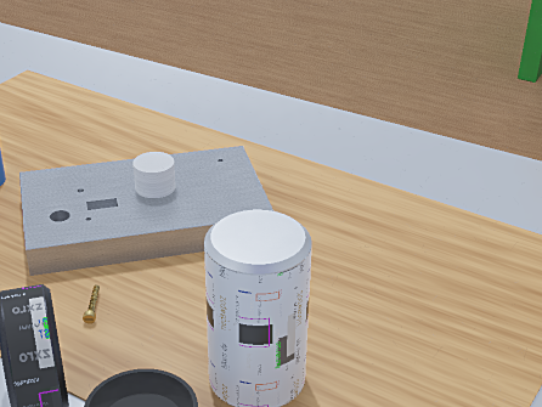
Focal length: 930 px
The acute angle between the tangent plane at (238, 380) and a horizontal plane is 90°.
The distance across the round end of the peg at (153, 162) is 34 mm.
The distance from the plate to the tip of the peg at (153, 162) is 25 mm.
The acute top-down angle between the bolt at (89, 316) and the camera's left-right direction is 90°.
